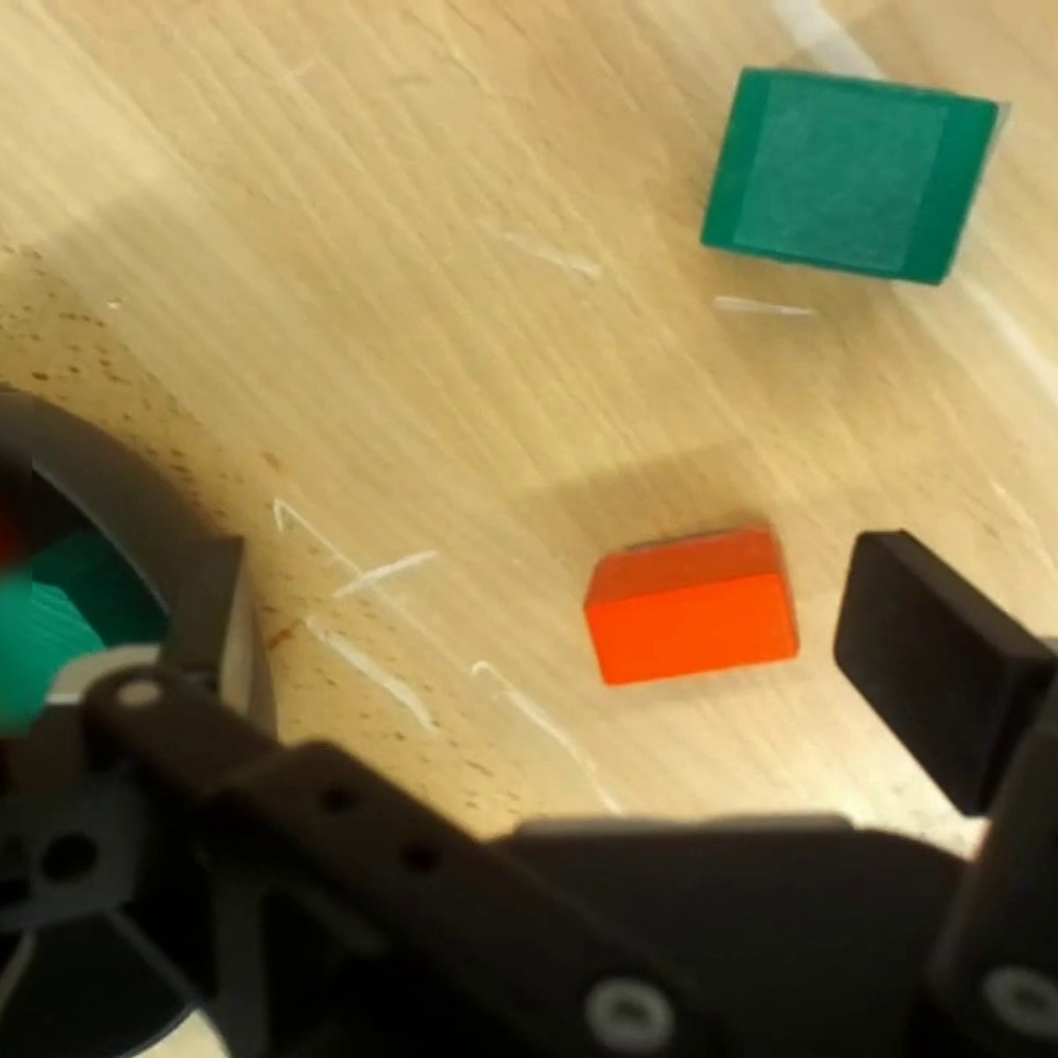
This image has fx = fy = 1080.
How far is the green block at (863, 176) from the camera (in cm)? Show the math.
Actual size ≈ 3.9 cm
Opposite edges: (722, 153), (973, 194)
Size in the image = √((973 - 722)² + (194 - 153)²) = 254 px
Distance = focal length × actual size / size in the image = 1080 × 3.9 / 254 = 16.6 cm
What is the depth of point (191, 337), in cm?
24.9
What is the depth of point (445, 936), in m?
0.07
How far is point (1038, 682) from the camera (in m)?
0.12
